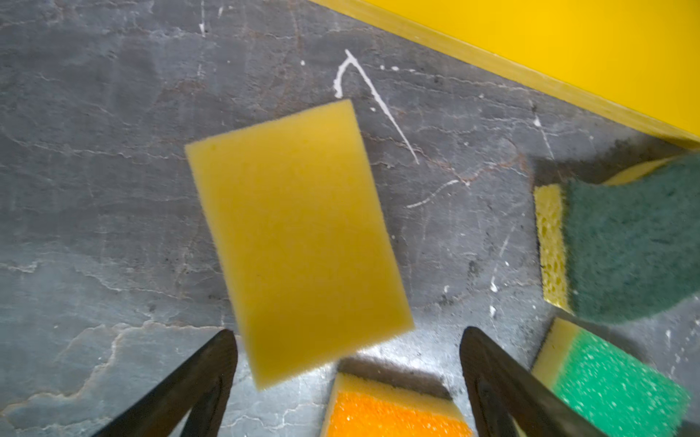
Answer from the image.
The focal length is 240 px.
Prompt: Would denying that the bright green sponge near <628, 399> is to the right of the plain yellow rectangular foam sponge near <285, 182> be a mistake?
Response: yes

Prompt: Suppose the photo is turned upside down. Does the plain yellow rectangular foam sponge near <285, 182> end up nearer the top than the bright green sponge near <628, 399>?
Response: no

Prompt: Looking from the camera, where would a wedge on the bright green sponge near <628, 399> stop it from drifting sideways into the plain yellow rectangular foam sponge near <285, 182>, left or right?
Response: left

